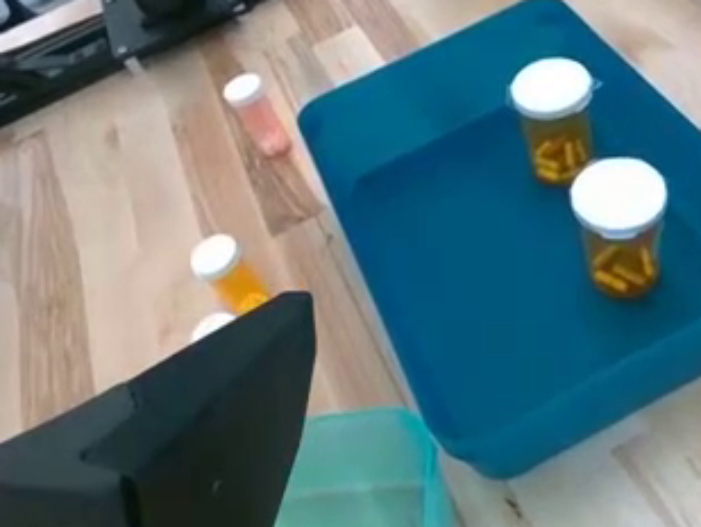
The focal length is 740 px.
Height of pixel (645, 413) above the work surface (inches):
0
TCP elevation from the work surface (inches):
10
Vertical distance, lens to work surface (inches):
14
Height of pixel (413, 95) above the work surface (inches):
2
